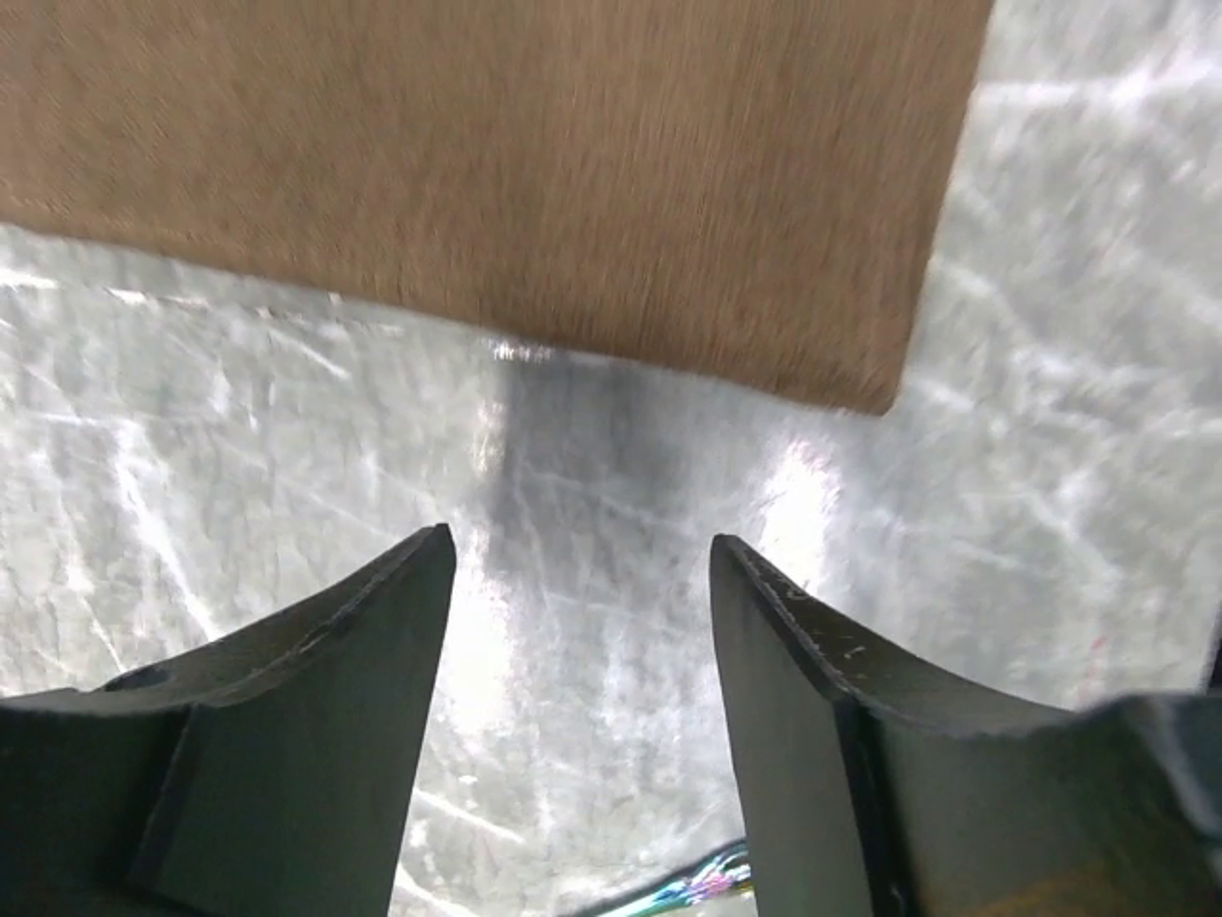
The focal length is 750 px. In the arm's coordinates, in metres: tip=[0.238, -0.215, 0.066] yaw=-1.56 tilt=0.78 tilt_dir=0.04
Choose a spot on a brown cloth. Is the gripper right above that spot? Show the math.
Brown cloth: at (697, 186)
Where the gripper would land: (595, 507)
Offset right in the image ≈ 0.026 m
Offset up in the image ≈ 0.084 m
Image right, in the arm's axes = (cos(yaw), sin(yaw)) = (cos(-1.56), sin(-1.56)) = (0.011, -1.000)
Image up, in the arm's axes = (-sin(yaw), cos(yaw)) = (1.000, 0.011)
Move = offset right × image right + offset up × image up = 0.026 × (0.011, -1.000) + 0.084 × (1.000, 0.011) = (0.084, -0.025) m
New position = tip + move = (0.238, -0.215) + (0.084, -0.025) = (0.322, -0.240) m
Distance to move = √(0.084² + (-0.025)²) = 0.088 m
Lined up (within 0.02 m)? 0.088 ≥ 0.02, so no
